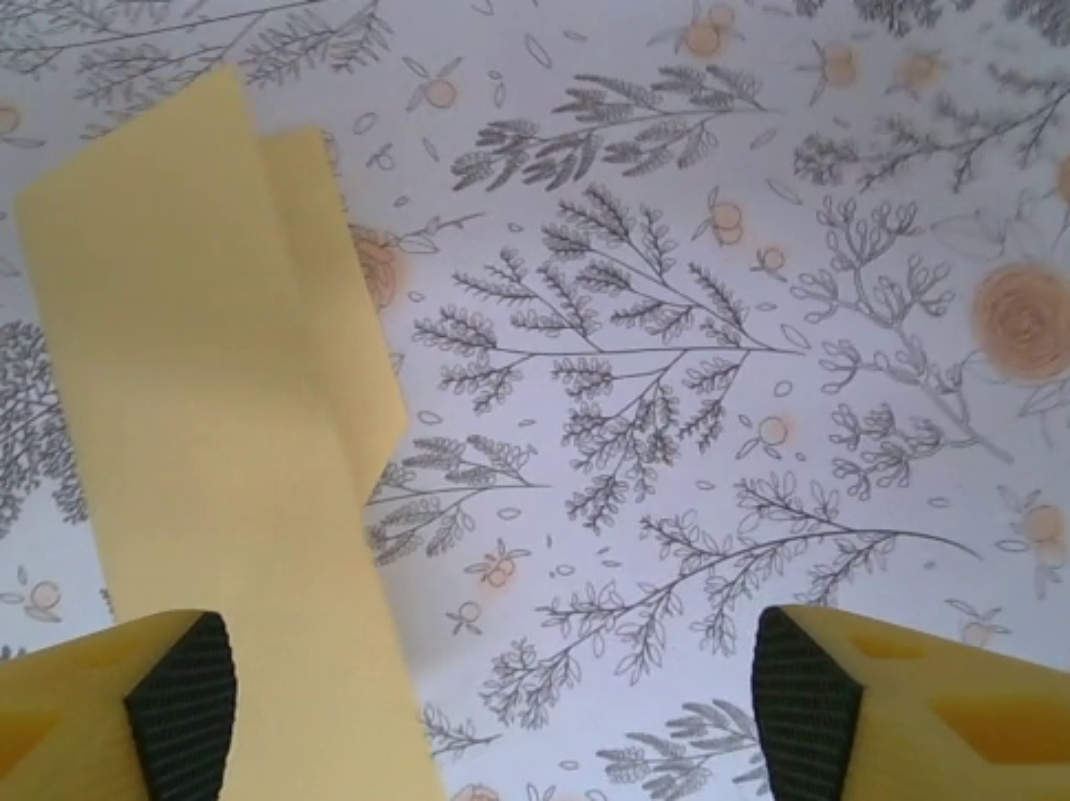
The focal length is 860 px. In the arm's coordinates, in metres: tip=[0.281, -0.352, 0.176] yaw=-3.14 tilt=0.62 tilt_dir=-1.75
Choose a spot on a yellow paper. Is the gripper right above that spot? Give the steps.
Yellow paper: pixel (358, 382)
Where the gripper would land: (417, 533)
Offset right in the image ≈ -0.017 m
Offset up in the image ≈ 0.044 m
Image right, in the arm's axes = (cos(yaw), sin(yaw)) = (cos(-3.14), sin(-3.14)) = (-1.000, -0.002)
Image up, in the arm's axes = (-sin(yaw), cos(yaw)) = (0.002, -1.000)
Move = offset right × image right + offset up × image up = -0.017 × (-1.000, -0.002) + 0.044 × (0.002, -1.000) = (0.017, -0.044) m
New position = tip + move = (0.281, -0.352) + (0.017, -0.044) = (0.298, -0.396) m
Distance to move = √(0.017² + (-0.044)²) = 0.047 m
Lined up (within 0.02 m)? 0.047 ≥ 0.02, so no
